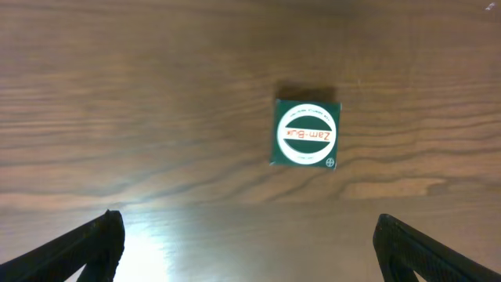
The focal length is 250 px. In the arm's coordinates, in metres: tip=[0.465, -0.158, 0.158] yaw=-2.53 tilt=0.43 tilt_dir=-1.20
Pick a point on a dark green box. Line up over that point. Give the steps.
Dark green box: pixel (307, 120)
Going straight down, the gripper lands at: (231, 172)
Gap right in the picture ~ 0.068 m
Gap up in the picture ~ 0.051 m
Picture right, in the arm's axes = (cos(yaw), sin(yaw)) = (cos(-2.53), sin(-2.53)) = (-0.819, -0.574)
Picture up, in the arm's axes = (-sin(yaw), cos(yaw)) = (0.574, -0.819)
Move = gap right * picture right + gap up * picture up = 0.068 * (-0.819, -0.574) + 0.051 * (0.574, -0.819) = (-0.026, -0.081) m
New position = tip + move = (0.465, -0.158) + (-0.026, -0.081) = (0.439, -0.239) m
Distance to move = sqrt((-0.026)**2 + (-0.081)**2) = 0.085 m
Lined up before moving (within 0.02 m)? 0.085 >= 0.02, so no
